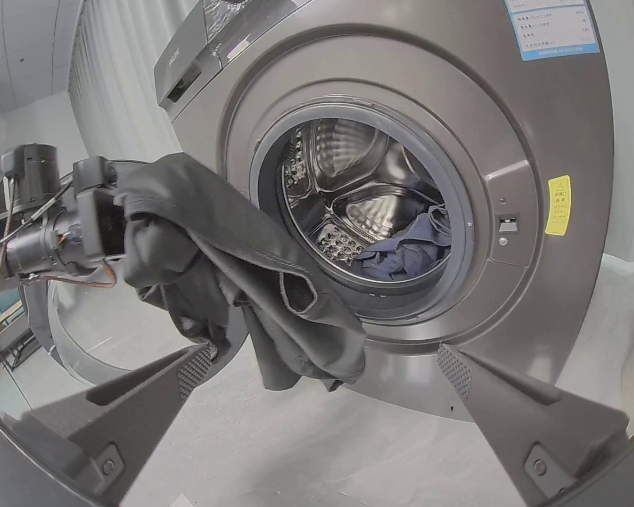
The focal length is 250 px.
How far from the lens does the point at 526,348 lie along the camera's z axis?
9.67 inches

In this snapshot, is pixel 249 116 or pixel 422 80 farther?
pixel 249 116

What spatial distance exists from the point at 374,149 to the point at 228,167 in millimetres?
313

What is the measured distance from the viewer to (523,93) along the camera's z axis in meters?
0.125

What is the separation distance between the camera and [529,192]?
0.166 m

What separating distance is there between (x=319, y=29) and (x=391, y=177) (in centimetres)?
39.1

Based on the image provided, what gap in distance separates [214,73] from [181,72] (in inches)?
3.01

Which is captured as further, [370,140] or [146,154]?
[146,154]

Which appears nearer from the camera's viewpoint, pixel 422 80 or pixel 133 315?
pixel 422 80

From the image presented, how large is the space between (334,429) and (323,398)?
0.091 meters

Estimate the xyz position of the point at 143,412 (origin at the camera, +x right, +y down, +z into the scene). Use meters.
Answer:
(-0.052, 0.050, 0.058)

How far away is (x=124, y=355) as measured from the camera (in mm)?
981

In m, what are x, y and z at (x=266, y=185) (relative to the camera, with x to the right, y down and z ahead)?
(-0.081, -0.106, 0.373)

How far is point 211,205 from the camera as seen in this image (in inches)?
5.79

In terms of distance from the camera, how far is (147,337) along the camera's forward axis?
3.446ft

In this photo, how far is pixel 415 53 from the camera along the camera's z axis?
0.152 m

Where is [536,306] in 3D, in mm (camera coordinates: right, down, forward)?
(238, 65, 212)

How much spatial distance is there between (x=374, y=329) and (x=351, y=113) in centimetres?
31.9

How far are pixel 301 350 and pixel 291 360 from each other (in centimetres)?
2.2

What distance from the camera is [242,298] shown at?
0.196 meters

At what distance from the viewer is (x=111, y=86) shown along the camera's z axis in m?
1.403

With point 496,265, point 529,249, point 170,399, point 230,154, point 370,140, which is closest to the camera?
point 170,399

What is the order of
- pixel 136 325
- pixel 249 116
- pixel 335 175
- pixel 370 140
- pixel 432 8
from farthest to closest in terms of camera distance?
pixel 136 325 > pixel 335 175 > pixel 370 140 > pixel 249 116 > pixel 432 8
